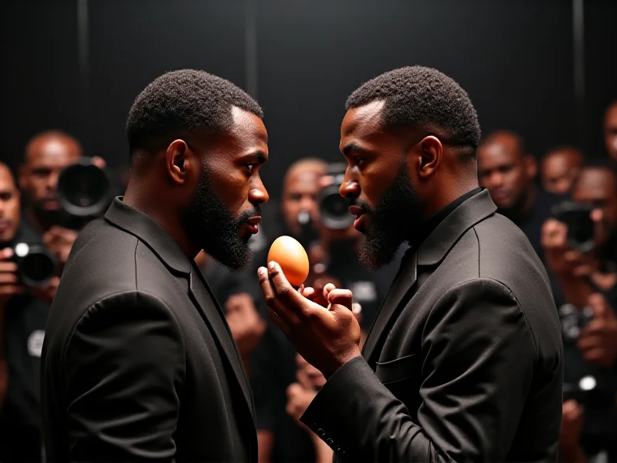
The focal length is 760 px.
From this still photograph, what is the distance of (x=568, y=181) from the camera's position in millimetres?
3996

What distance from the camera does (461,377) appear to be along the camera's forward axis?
1244mm

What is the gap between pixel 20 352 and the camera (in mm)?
3386

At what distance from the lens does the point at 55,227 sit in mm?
3325

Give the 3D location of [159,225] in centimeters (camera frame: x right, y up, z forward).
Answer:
(-28, 1, 141)

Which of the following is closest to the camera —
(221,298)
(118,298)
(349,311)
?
(118,298)

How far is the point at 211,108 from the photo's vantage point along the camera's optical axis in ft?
4.73

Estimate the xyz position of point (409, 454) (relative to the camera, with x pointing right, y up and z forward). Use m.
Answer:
(0.17, -0.37, 1.25)

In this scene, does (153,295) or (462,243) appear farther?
(462,243)

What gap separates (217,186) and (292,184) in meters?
2.33

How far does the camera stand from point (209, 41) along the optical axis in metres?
3.81

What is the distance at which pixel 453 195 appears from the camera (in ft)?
4.99

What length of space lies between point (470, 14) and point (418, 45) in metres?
0.32

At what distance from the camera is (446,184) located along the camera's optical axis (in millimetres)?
1521

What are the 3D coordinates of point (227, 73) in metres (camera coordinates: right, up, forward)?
(-0.41, 0.79, 3.82)

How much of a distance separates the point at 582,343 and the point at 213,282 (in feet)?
5.80

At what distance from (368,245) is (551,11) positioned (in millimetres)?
2782

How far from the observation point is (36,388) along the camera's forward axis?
3331 millimetres

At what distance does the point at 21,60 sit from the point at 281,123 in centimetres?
132

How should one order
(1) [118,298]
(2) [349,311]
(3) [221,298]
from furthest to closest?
(3) [221,298]
(2) [349,311]
(1) [118,298]

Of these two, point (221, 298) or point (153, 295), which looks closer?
point (153, 295)

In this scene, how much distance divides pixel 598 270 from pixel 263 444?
1844 millimetres
